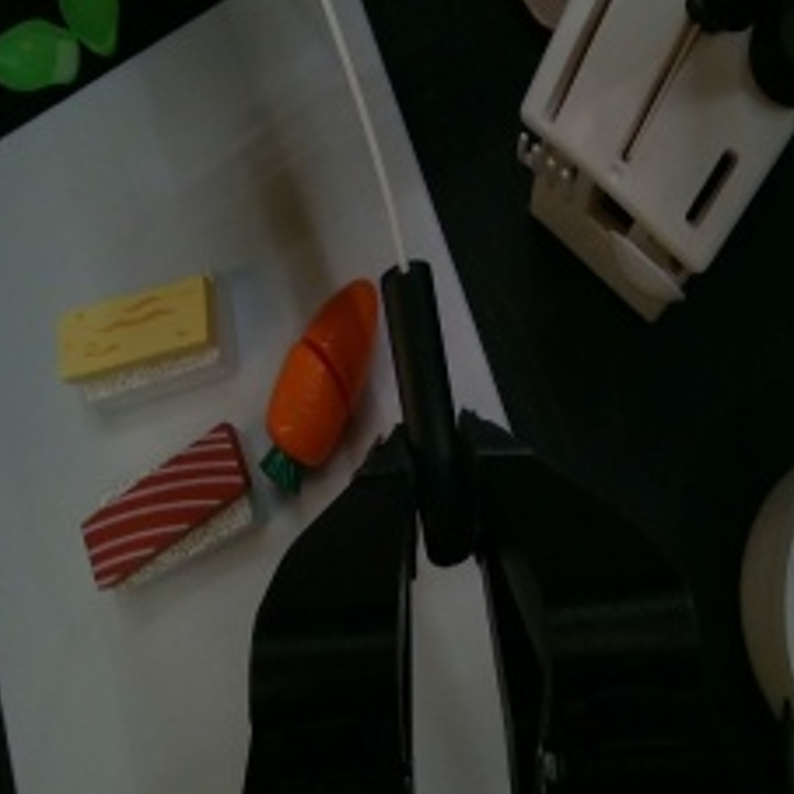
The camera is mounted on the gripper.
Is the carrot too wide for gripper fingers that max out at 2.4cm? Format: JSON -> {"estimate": true}
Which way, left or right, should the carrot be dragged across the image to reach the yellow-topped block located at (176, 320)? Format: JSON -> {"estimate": "left"}
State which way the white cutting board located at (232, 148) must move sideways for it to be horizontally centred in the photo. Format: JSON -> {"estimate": "right"}
